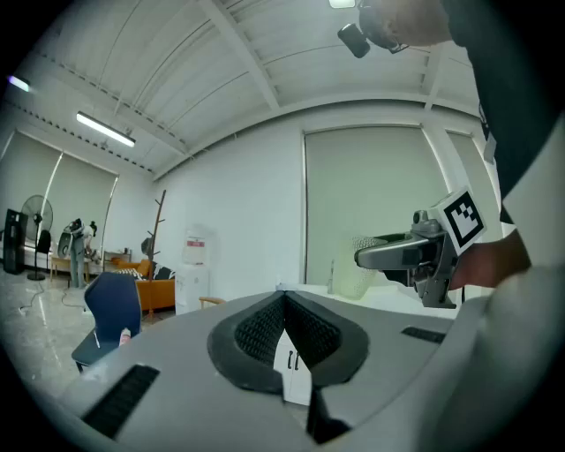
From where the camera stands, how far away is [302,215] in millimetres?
1191

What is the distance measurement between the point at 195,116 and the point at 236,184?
134.5cm

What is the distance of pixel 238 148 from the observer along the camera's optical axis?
5.508ft

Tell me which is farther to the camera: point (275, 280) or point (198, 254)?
point (198, 254)

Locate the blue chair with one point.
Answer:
[109, 311]

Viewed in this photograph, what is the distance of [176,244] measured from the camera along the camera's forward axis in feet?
5.748

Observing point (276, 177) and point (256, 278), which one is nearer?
point (256, 278)

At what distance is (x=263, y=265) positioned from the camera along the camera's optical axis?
1164 mm

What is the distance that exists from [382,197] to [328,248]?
2.361 feet

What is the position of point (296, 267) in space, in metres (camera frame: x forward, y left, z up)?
(1.059, -0.101, -0.346)

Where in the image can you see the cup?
[351, 276]

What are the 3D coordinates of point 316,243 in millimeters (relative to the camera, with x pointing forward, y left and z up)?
(1216, -305, -171)

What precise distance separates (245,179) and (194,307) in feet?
5.062

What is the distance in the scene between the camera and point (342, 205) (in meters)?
1.203

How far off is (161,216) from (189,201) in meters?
1.122

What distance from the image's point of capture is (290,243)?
44.13 inches

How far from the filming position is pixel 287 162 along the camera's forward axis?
132.9 cm

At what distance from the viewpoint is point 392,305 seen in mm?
651
